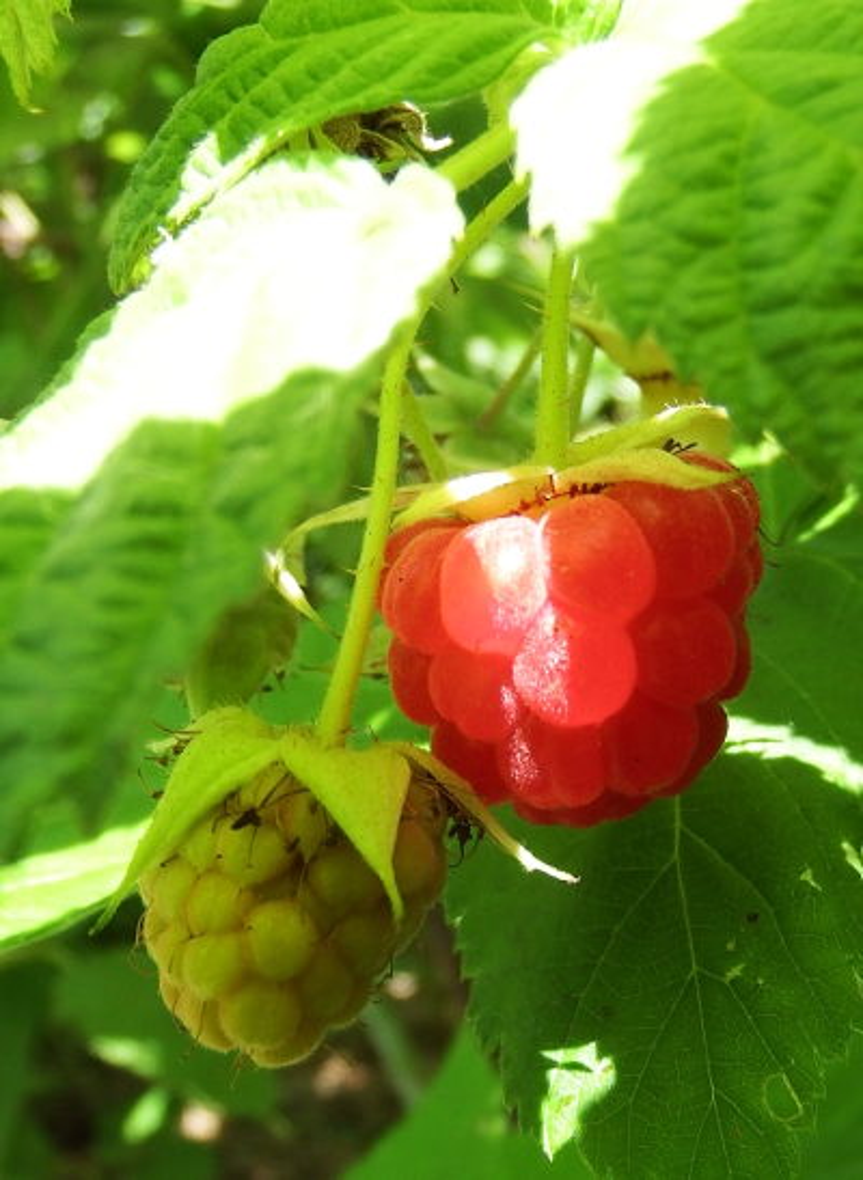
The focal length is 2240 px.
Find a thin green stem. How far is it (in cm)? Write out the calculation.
Location: (385, 484)
Edge pixels: (320, 738), (514, 182)
Apparent span = √((514 - 320)² + (738 - 182)²) = 589 px
Real span ≈ 2.5 cm
Distance = focal length × real span / apparent span = 2240 × 2.5 / 589 = 9.5 cm
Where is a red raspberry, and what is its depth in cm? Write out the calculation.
Location: (579, 641)
Edge pixels: (411, 715), (760, 555)
Apparent span = √((760 - 411)² + (715 - 555)²) = 384 px
Real span ≈ 1.6 cm
Distance = focal length × real span / apparent span = 2240 × 1.6 / 384 = 9.3 cm
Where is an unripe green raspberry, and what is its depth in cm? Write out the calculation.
Location: (283, 917)
Edge pixels: (167, 1004), (439, 799)
Apparent span = √((439 - 167)² + (1004 - 799)²) = 341 px
Real span ≈ 1.4 cm
Distance = focal length × real span / apparent span = 2240 × 1.4 / 341 = 9.2 cm
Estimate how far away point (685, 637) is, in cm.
9.1
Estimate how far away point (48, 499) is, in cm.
7.9
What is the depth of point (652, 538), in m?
0.09
